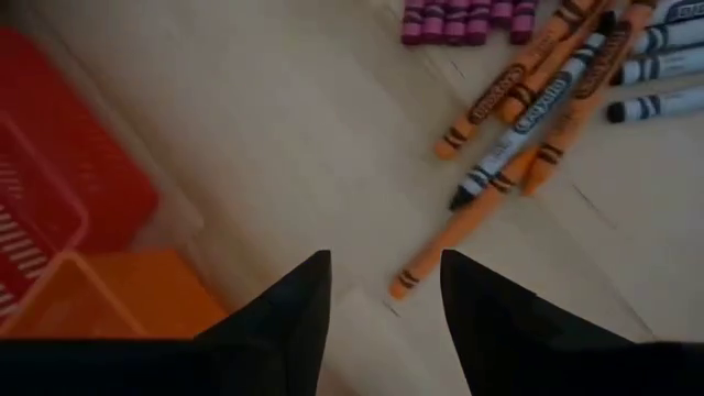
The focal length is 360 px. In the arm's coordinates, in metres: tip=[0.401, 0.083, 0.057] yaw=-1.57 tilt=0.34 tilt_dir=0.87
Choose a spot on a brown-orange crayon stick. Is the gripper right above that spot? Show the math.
Brown-orange crayon stick: at (463, 223)
Spot straight below the gripper: (411, 220)
Gap right in the image: about 0.024 m
Gap up in the image: about 0.001 m
Image right, in the arm's axes = (cos(yaw), sin(yaw)) = (cos(-1.57), sin(-1.57)) = (0.001, -1.000)
Image up, in the arm's axes = (-sin(yaw), cos(yaw)) = (1.000, 0.001)
Move = gap right * image right + gap up * image up = 0.024 * (0.001, -1.000) + 0.001 * (1.000, 0.001) = (0.001, -0.024) m
Target = tip + move = (0.401, 0.083) + (0.001, -0.024) = (0.402, 0.059) m
Distance to move = sqrt(0.001^2 + (-0.024)^2) = 0.024 m
Lined up (within 0.02 m)? 0.024 >= 0.02, so no
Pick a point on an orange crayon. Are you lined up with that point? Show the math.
Orange crayon: at (570, 17)
Spot straight below the gripper: (411, 220)
Gap right in the image: about 0.059 m
Gap up in the image: about 0.083 m
Image right, in the arm's axes = (cos(yaw), sin(yaw)) = (cos(-1.57), sin(-1.57)) = (0.001, -1.000)
Image up, in the arm's axes = (-sin(yaw), cos(yaw)) = (1.000, 0.001)
Move = gap right * image right + gap up * image up = 0.059 * (0.001, -1.000) + 0.083 * (1.000, 0.001) = (0.083, -0.059) m
Target = tip + move = (0.401, 0.083) + (0.083, -0.059) = (0.484, 0.024) m
Distance to move = sqrt(0.083^2 + (-0.059)^2) = 0.102 m
Lined up (within 0.02 m)? 0.102 >= 0.02, so no
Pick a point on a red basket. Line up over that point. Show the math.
Red basket: at (79, 198)
Spot straight below the gripper: (411, 220)
Gap right in the image: about -0.136 m
Gap up in the image: about 0.013 m
Image right, in the arm's axes = (cos(yaw), sin(yaw)) = (cos(-1.57), sin(-1.57)) = (0.001, -1.000)
Image up, in the arm's axes = (-sin(yaw), cos(yaw)) = (1.000, 0.001)
Move = gap right * image right + gap up * image up = -0.136 * (0.001, -1.000) + 0.013 * (1.000, 0.001) = (0.013, 0.136) m
Target = tip + move = (0.401, 0.083) + (0.013, 0.136) = (0.414, 0.219) m
Distance to move = sqrt(0.013^2 + 0.136^2) = 0.137 m
Lined up already (within 0.02 m)? 0.137 >= 0.02, so no
